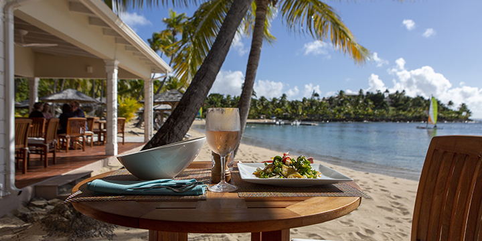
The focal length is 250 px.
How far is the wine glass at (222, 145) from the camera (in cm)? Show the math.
Edge pixels: (223, 107), (223, 192)
Actual size: about 27.0 cm
Size in the image = 192 - 107 = 85 px
Distance = focal length * actual size / size in the image = 250 * 27.0 / 85 = 79.4 cm
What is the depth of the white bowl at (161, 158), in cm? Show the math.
Edge pixels: (118, 160), (205, 139)
Actual size: about 30.7 cm
Size in the image = sqrt((205 - 118)^2 + (160 - 139)^2) = 89 px
Distance = focal length * actual size / size in the image = 250 * 30.7 / 89 = 86.2 cm
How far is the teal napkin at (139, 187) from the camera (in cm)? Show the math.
Edge pixels: (86, 187), (206, 187)
Actual size: about 36.8 cm
Size in the image = 206 - 86 = 120 px
Distance = focal length * actual size / size in the image = 250 * 36.8 / 120 = 76.7 cm
